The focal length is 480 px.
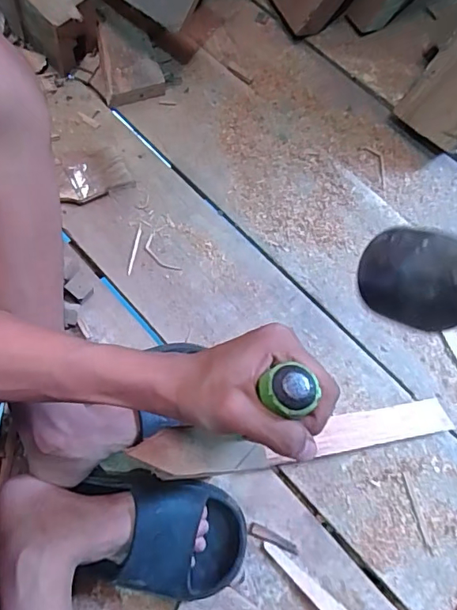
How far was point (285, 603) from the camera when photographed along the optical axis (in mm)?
597

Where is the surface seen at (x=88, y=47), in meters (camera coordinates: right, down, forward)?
(-0.224, -0.413, 0.690)

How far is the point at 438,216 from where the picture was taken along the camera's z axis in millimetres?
737

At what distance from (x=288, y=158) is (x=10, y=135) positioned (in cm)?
50.3

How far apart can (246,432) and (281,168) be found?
0.51 metres

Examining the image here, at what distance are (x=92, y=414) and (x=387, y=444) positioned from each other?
1.171 ft

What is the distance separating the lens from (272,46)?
30.02 inches

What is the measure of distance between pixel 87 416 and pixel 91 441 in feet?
0.08

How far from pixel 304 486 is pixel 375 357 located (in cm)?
18.5

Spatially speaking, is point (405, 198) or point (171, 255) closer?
point (171, 255)

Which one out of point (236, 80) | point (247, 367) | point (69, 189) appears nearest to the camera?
point (247, 367)

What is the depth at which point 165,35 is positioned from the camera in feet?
2.32

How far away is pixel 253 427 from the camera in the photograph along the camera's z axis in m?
0.28

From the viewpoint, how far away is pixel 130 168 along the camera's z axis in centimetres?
68.0

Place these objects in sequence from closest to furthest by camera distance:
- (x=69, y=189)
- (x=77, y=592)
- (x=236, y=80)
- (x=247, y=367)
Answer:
(x=247, y=367), (x=77, y=592), (x=69, y=189), (x=236, y=80)

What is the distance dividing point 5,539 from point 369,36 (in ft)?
2.79

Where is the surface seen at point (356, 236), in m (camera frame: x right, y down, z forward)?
(0.167, -0.103, 0.704)

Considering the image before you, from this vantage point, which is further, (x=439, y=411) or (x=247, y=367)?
(x=439, y=411)

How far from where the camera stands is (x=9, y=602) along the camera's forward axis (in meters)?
0.43

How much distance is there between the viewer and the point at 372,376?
672mm

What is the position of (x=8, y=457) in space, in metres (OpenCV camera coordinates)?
(-0.269, 0.179, 0.566)

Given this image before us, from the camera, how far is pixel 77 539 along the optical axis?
1.542 ft

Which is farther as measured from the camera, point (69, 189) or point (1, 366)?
point (69, 189)
